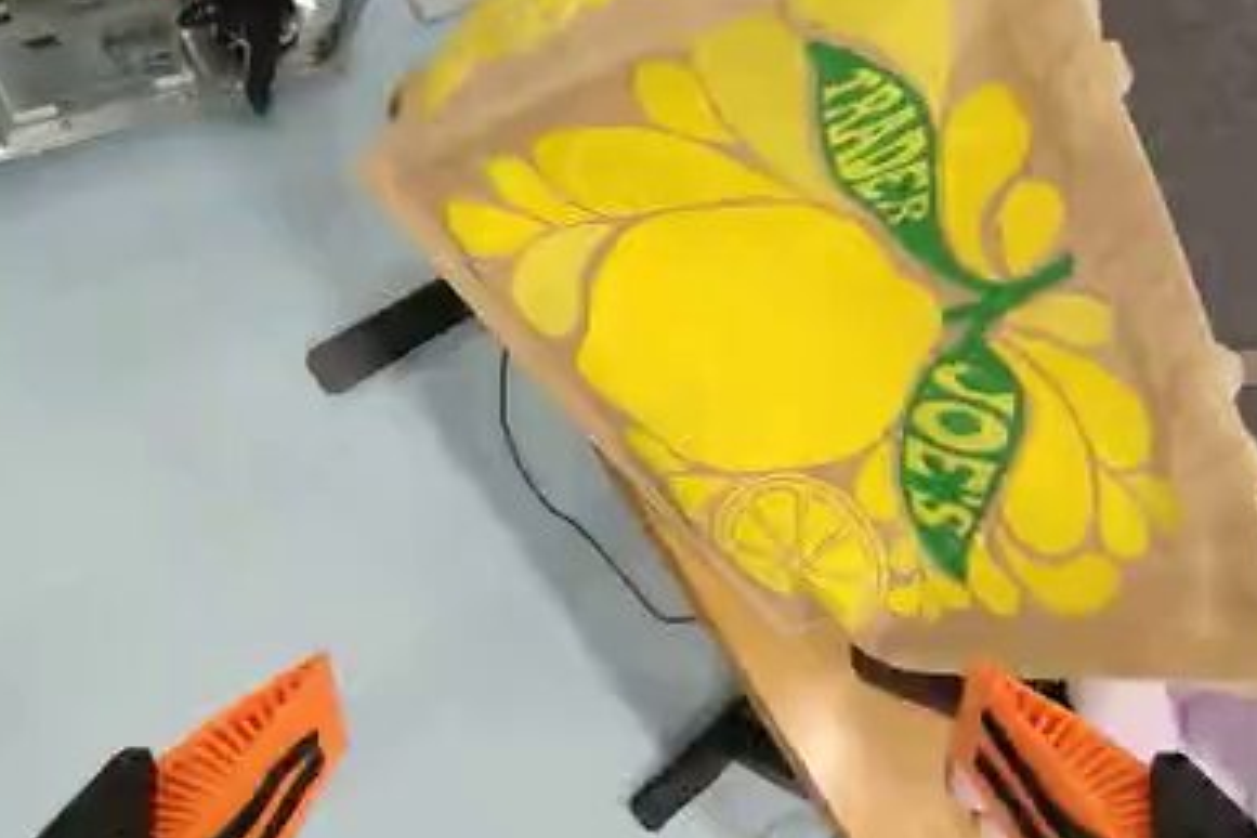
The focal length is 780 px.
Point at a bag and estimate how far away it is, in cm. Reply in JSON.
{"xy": [771, 160], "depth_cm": 33.6}
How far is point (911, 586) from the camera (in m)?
0.468
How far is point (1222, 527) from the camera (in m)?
0.341
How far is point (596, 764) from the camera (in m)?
1.254
